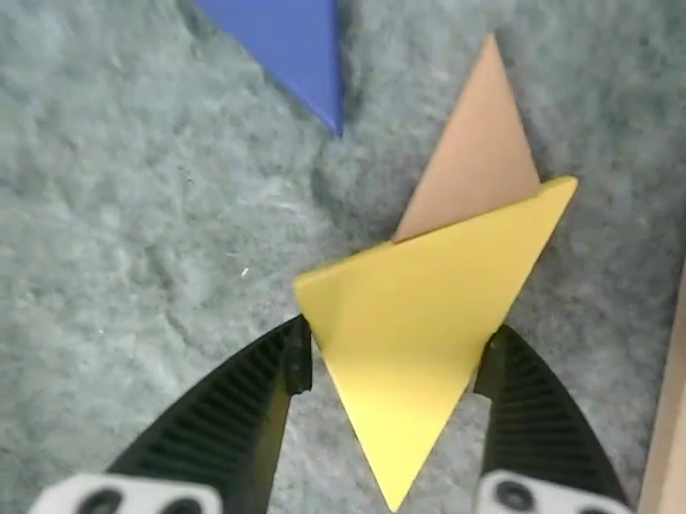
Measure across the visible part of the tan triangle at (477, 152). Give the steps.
Actual size ≈ 2.4 cm
Endpoints: (441, 136), (540, 181)
Size in the image = √((540 - 441)² + (181 - 136)²) = 109 px
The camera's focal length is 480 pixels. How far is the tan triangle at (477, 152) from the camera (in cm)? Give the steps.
Distance from the camera = focal length × actual size / size in the image = 480 × 2.4 / 109 = 10.6 cm
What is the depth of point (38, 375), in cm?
13.8
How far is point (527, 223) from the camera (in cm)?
11.1
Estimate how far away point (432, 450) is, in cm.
13.4
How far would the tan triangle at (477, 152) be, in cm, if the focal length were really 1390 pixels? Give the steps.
Distance from the camera = focal length × actual size / size in the image = 1390 × 2.4 / 109 = 30.6 cm
